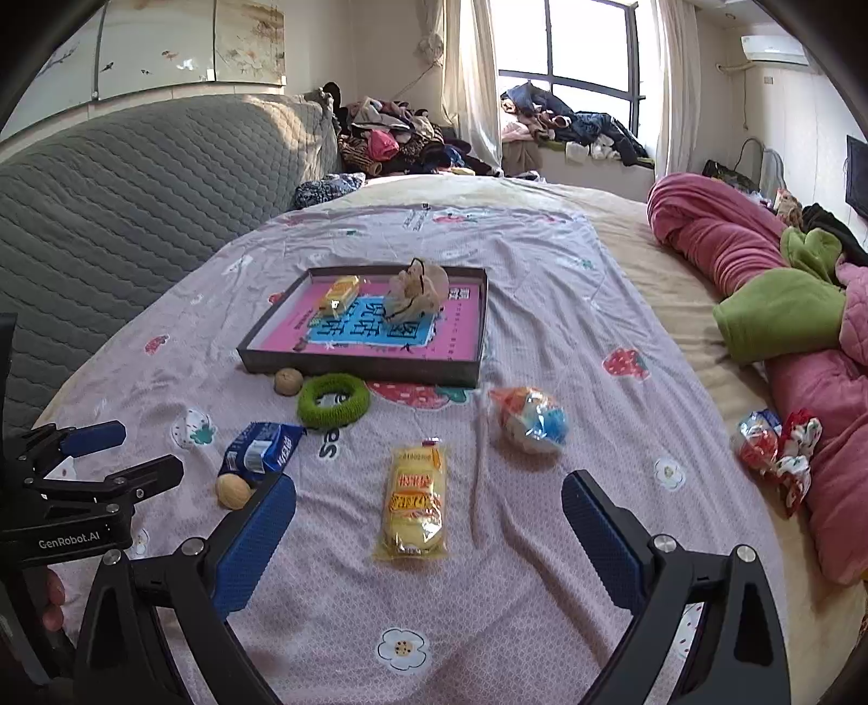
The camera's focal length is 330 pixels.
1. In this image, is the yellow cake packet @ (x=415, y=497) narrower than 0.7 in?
no
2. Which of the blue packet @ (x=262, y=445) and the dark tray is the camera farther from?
the dark tray
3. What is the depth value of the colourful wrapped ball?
approx. 9.9 in
